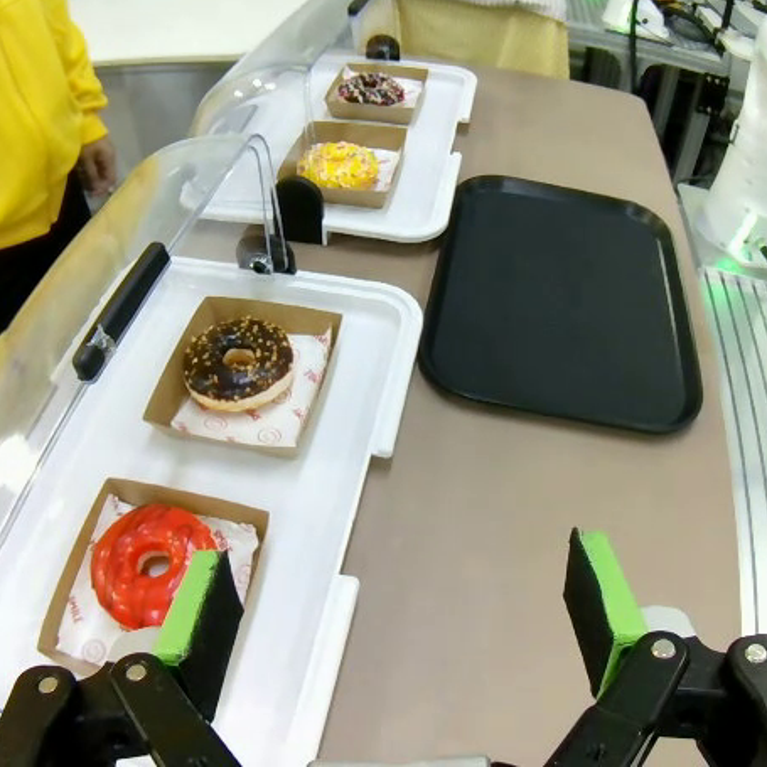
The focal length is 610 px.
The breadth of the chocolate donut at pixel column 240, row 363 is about 9.2 centimeters.
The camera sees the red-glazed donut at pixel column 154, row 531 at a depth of 39.5 centimeters.
